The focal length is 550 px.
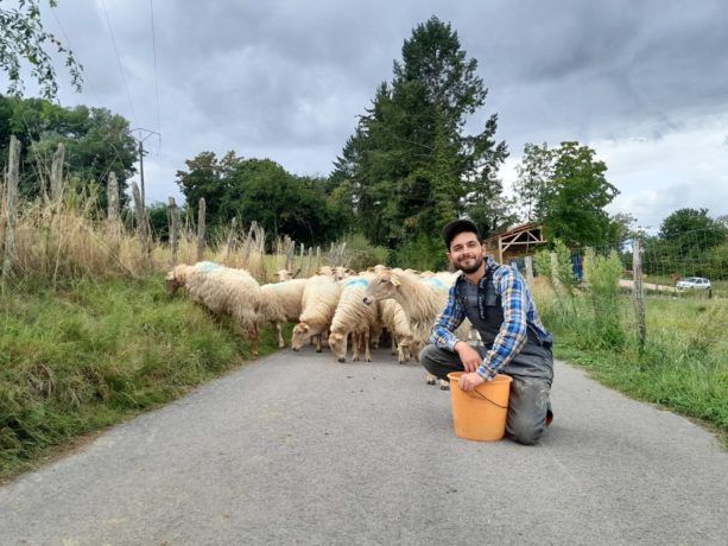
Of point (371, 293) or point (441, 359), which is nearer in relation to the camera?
point (441, 359)

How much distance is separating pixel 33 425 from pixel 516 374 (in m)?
3.92

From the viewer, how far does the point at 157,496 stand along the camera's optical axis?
336 cm

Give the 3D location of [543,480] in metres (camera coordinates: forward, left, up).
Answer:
(3.75, -1.21, -1.39)

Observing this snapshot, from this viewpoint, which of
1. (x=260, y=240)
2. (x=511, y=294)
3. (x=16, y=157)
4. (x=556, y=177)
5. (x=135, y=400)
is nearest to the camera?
(x=511, y=294)

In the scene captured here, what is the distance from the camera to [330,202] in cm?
4871

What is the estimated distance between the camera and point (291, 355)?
388 inches

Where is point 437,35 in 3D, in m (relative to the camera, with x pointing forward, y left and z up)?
(41.19, -5.45, 17.65)

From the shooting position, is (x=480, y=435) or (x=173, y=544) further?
(x=480, y=435)

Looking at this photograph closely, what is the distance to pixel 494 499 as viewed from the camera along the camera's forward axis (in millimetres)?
3400

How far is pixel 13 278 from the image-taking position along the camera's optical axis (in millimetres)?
7111

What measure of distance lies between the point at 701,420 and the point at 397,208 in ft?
116

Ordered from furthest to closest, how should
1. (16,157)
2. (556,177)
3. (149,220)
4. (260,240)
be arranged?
1. (556,177)
2. (260,240)
3. (149,220)
4. (16,157)

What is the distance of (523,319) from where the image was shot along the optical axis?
14.9ft

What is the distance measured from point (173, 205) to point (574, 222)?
30.5 metres

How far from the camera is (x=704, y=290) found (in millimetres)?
7978

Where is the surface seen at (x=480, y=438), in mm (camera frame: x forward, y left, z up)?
(4649, -972, -1384)

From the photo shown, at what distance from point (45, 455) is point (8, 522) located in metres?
1.15

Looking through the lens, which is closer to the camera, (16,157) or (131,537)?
(131,537)

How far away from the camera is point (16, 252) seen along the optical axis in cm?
734

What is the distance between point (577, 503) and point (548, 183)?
36.6m

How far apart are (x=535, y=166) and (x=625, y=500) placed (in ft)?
125

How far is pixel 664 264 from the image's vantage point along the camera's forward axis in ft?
29.5
